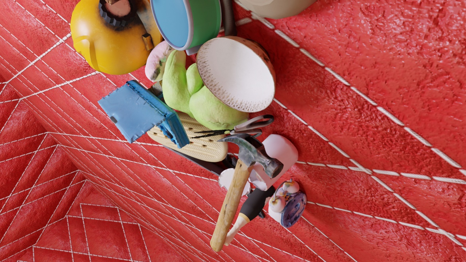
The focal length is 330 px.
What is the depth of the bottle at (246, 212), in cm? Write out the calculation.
Endpoints: (263, 190), (225, 245)
Physical size ≈ 16.3 cm
Size in the image = √((263 - 225)² + (245 - 190)²) = 67 px
Depth = focal length × physical size / size in the image = 330 × 16.3 / 67 = 80.3 cm
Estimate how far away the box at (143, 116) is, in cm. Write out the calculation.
Endpoints: (127, 81), (181, 148)
Physical size ≈ 19.1 cm
Size in the image = √((181 - 127)² + (148 - 81)²) = 86 px
Depth = focal length × physical size / size in the image = 330 × 19.1 / 86 = 73.3 cm
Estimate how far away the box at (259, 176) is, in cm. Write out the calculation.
Endpoints: (289, 140), (249, 181)
Physical size ≈ 11.8 cm
Size in the image = √((289 - 249)² + (181 - 140)²) = 57 px
Depth = focal length × physical size / size in the image = 330 × 11.8 / 57 = 68.3 cm
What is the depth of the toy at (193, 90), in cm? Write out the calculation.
Endpoints: (170, 52), (242, 122)
Physical size ≈ 19.8 cm
Size in the image = √((242 - 170)² + (122 - 52)²) = 100 px
Depth = focal length × physical size / size in the image = 330 × 19.8 / 100 = 65.3 cm
